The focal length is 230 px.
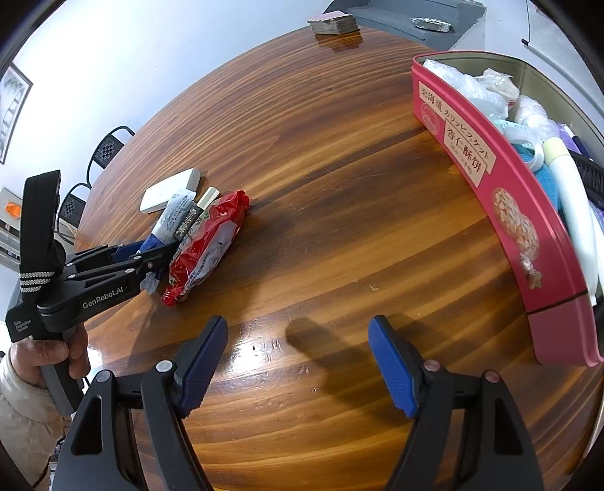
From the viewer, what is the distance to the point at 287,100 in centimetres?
24.1

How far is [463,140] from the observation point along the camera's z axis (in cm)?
11.1

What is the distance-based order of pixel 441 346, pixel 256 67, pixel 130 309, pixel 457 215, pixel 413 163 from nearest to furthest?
pixel 441 346, pixel 457 215, pixel 413 163, pixel 130 309, pixel 256 67

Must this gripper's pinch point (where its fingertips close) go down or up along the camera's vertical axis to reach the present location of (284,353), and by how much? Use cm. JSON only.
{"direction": "down", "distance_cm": 2.4}

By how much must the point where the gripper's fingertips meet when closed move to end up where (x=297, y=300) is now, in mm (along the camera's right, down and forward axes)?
(-1, -9, 19)

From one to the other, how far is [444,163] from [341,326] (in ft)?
0.47

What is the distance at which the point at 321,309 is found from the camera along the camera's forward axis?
0.461ft

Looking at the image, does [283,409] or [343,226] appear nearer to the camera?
[283,409]

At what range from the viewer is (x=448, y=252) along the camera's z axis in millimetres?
122

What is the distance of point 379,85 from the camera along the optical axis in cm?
19.7

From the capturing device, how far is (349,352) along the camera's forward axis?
125mm

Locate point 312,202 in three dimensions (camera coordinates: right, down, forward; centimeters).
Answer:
(1.1, -4.2, 17.1)

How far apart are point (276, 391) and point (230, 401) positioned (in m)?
0.04

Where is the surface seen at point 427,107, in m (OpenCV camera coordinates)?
(0.103, -0.120, 0.135)

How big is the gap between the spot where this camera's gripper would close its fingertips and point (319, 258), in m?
0.04

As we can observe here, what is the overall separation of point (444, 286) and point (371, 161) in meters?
0.11

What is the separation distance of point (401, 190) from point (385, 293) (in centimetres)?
7.4

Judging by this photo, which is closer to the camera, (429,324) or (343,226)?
(429,324)

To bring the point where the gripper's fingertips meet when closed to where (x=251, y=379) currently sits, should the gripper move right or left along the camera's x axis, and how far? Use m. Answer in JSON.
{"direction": "left", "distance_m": 0.032}

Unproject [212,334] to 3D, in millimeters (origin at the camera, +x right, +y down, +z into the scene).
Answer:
(-39, 35, 97)

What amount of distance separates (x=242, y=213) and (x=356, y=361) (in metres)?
0.13

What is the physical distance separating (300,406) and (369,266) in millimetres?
97

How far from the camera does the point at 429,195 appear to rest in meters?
0.14

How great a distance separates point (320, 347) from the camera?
0.433 ft

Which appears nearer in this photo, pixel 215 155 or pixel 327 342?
pixel 327 342

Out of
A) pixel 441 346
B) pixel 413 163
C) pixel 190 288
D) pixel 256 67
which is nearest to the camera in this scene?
pixel 441 346

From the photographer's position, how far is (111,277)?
0.12 metres
